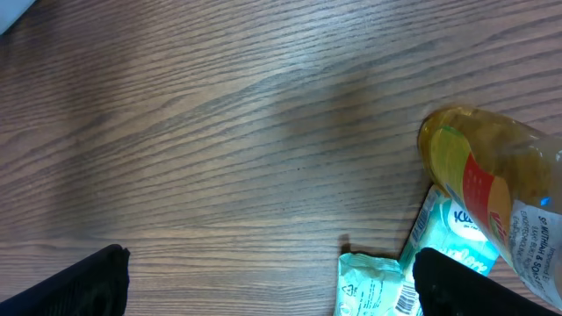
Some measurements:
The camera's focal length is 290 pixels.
| the white printed label at (x=536, y=236) left or right of hand | right |
| the bottle depth (m) | 0.115 |
| Gripper-view vertical move to the bottle | up |
| sideways alignment to the bottle (m) | right: 0.087 |
| camera range to the white printed label at (x=536, y=236) (m) | 0.088 |
